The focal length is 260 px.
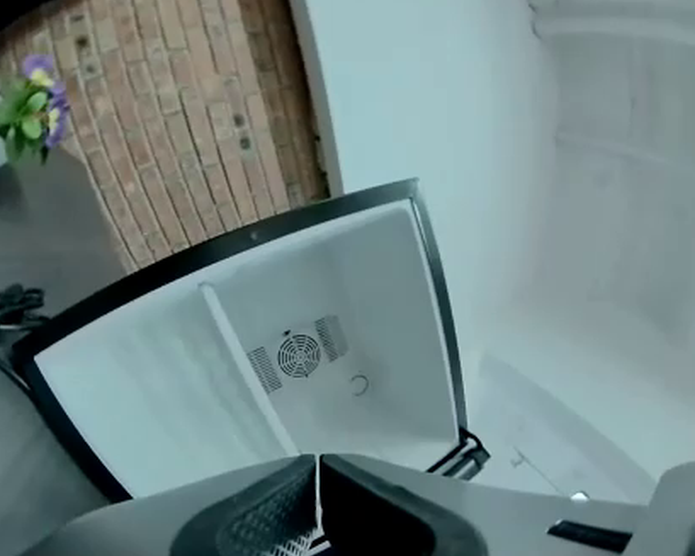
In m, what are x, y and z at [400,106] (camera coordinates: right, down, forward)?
(0.173, -0.544, 0.770)

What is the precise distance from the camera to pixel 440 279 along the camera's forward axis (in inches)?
12.18

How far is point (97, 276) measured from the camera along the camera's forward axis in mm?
365

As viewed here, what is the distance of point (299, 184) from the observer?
824mm

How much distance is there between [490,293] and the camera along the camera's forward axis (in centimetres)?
138.3

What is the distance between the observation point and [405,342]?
0.370m

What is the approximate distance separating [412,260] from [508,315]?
1.504m

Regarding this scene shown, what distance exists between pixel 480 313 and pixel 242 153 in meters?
1.359

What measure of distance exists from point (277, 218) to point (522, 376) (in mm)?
1437

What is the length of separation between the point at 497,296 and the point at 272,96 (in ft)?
4.797

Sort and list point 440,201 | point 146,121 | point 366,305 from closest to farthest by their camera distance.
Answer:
point 366,305, point 146,121, point 440,201

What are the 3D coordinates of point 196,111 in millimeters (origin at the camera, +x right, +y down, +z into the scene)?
(-383, -471, 586)

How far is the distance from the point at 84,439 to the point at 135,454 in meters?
0.062

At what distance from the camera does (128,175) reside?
1.737 feet

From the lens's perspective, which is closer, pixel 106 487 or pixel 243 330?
pixel 106 487

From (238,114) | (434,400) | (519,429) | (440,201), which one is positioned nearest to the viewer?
(434,400)

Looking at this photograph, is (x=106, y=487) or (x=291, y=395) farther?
(x=291, y=395)

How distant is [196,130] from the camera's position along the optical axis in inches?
23.72

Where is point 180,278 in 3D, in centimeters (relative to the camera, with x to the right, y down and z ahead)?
(-13.8, -0.5, 19.0)

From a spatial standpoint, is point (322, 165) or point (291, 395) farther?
point (322, 165)

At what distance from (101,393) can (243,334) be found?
250mm

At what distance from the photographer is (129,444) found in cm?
17.5

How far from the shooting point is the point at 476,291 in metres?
1.296
